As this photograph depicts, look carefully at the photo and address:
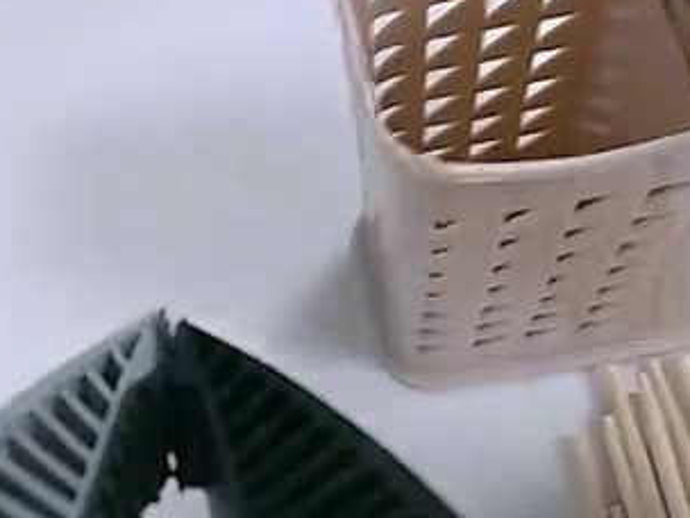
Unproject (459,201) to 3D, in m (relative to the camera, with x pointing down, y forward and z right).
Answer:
(-0.013, 0.233, 0.025)

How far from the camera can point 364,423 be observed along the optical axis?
35.7 centimetres

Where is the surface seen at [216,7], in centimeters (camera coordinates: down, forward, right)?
(-10.9, 43.6, -5.5)

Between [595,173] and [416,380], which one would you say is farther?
[416,380]

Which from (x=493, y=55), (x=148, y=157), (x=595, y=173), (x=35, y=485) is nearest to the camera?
(x=35, y=485)

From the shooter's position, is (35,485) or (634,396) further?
(634,396)

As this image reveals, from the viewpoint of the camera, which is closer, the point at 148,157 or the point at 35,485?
the point at 35,485

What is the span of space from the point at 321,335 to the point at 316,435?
0.26m

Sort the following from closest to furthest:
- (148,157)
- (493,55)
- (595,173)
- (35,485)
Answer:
(35,485) → (595,173) → (493,55) → (148,157)

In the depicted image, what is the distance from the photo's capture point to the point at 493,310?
0.30 meters

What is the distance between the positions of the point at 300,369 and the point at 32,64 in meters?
0.18

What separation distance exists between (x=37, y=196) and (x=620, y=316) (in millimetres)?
227

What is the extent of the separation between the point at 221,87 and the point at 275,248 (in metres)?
0.08

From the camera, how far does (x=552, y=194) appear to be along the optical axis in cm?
23.7

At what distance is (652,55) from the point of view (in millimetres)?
270

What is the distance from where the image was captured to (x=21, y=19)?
17.48 inches

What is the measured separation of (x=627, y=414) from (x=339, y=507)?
249 mm

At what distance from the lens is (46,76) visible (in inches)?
16.93

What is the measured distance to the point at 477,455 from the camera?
342mm

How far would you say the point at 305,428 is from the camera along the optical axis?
0.12m

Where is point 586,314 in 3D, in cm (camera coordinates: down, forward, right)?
(1.6, 31.4, 7.0)

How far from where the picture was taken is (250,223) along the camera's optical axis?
393mm

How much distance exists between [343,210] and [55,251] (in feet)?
0.38
